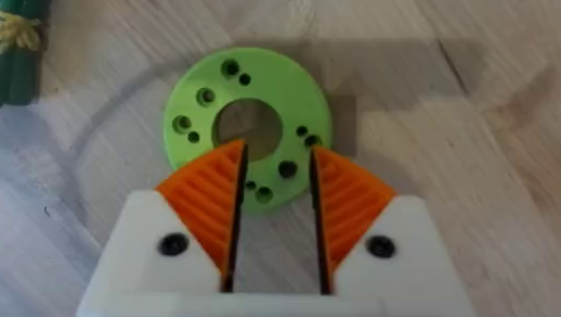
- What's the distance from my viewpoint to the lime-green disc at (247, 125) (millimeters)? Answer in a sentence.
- The camera is 222 mm from the lime-green disc at (247, 125).
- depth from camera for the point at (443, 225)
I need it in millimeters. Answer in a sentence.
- It's roughly 245 mm from the lens.
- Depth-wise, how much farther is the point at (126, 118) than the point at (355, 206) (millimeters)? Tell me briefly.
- Roughly 53 mm farther from the camera.
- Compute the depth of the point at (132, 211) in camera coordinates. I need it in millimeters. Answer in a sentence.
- It's 153 mm away.
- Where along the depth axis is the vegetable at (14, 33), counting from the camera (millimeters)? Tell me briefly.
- Approximately 188 mm.
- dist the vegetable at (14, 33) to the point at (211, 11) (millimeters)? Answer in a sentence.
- That's roughly 97 mm.
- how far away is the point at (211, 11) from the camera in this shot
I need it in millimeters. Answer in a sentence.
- The camera is 211 mm from the point at (211, 11).
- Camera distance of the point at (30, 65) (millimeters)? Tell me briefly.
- 204 mm.
